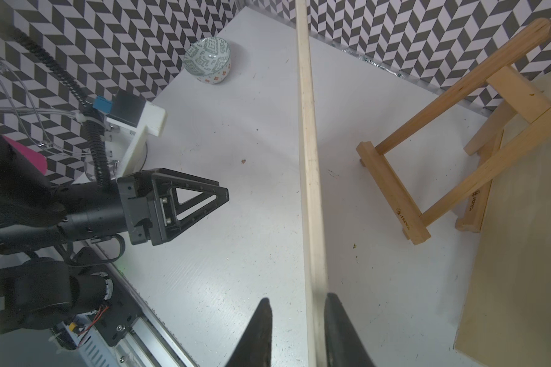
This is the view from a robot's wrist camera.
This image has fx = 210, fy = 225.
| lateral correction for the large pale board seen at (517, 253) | right 30.7 centimetres |
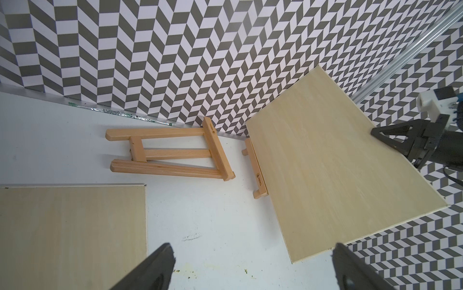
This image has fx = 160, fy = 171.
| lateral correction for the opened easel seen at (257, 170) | right 5.6 centimetres |
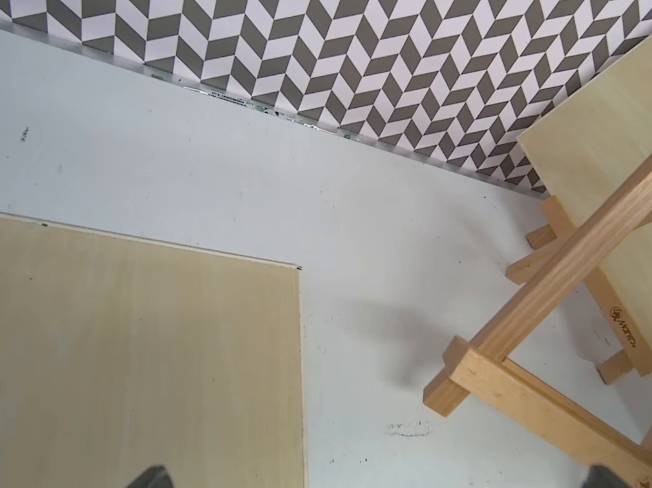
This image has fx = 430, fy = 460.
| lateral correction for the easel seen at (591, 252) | right 14.9 centimetres |
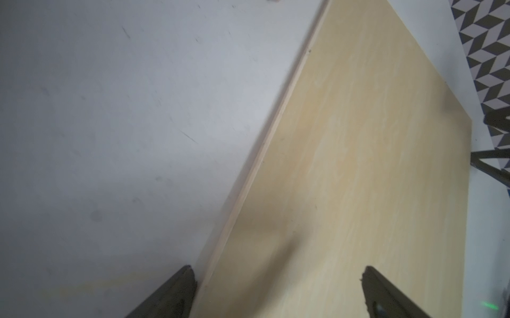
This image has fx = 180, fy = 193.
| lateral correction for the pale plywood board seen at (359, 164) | right 8.2 centimetres |
